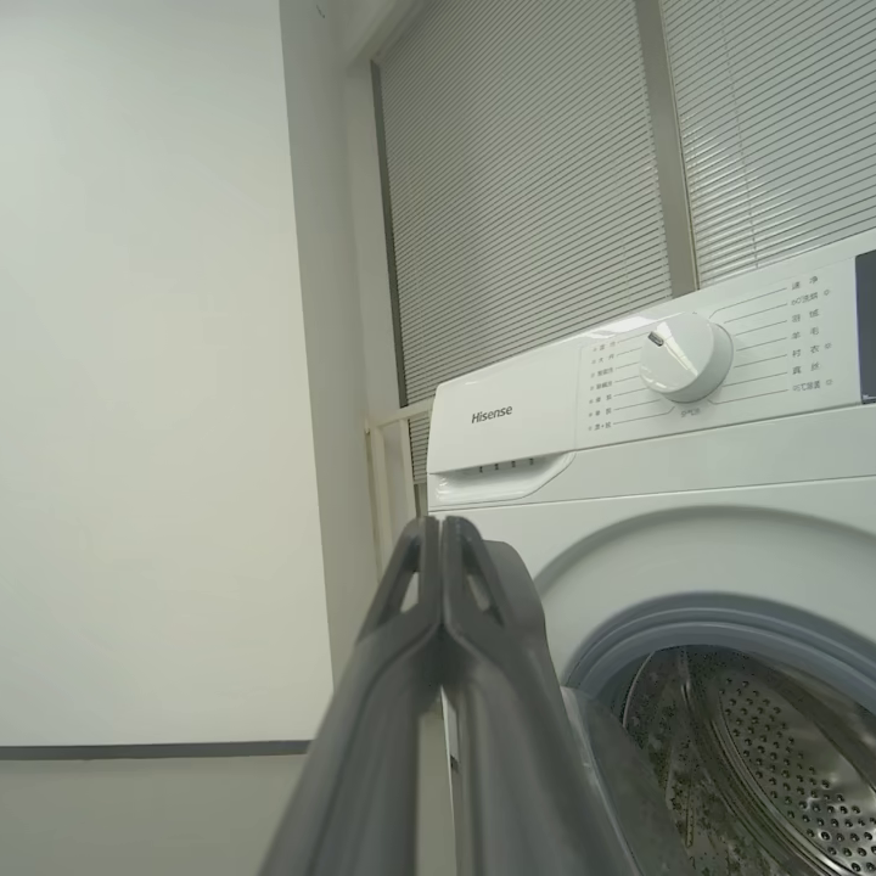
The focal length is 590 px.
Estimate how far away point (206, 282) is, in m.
1.67
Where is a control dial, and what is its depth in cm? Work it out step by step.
Location: (684, 357)
Edge pixels: (675, 402), (698, 315)
Span in pixels = sqrt((698 - 675)^2 + (402 - 315)^2) = 90 px
True span ≈ 5.9 cm
Depth = focal length * true span / span in pixels = 590 * 5.9 / 90 = 38.7 cm
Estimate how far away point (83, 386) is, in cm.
170.3
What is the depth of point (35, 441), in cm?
172.3
